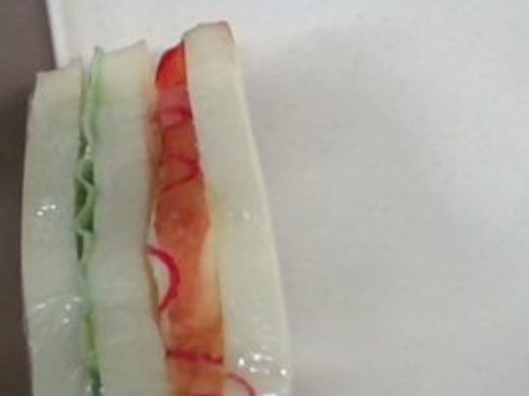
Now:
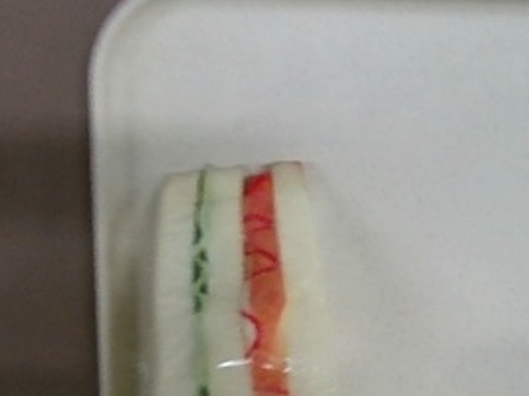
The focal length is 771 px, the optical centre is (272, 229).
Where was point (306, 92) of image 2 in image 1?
out of view
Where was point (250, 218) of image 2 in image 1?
moved
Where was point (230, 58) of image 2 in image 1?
out of view
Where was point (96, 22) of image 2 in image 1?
out of view
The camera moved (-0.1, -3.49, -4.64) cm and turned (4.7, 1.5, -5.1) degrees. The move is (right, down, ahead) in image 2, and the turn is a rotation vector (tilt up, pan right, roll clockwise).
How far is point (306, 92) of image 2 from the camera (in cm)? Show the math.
Match in image 1: out of view, so can't triangulate
Depth by eye: about 25.8 cm
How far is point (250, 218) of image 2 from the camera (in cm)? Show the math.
Match in image 1: it moved, so can't triangulate
Depth by eye: about 24.3 cm
